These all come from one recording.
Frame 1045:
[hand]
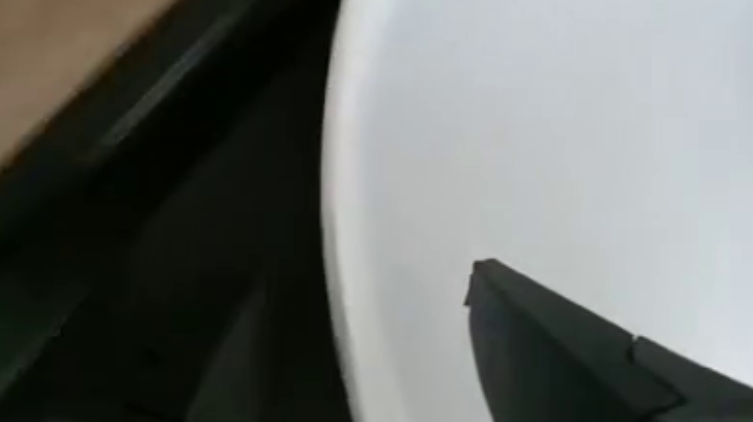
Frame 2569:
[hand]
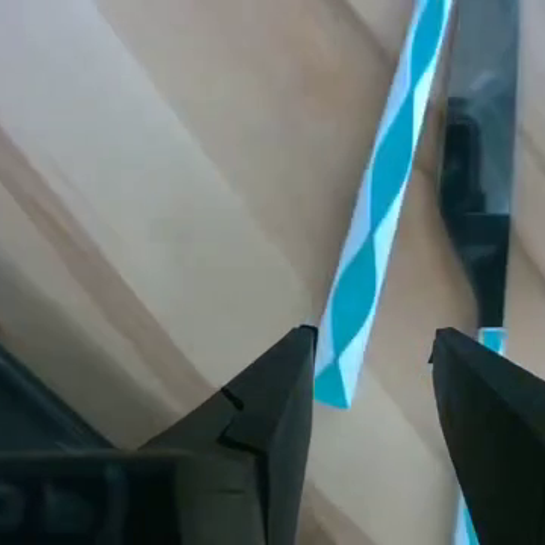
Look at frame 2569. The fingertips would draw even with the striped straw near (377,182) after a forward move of 0.030 m.
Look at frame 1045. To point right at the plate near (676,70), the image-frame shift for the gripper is up.
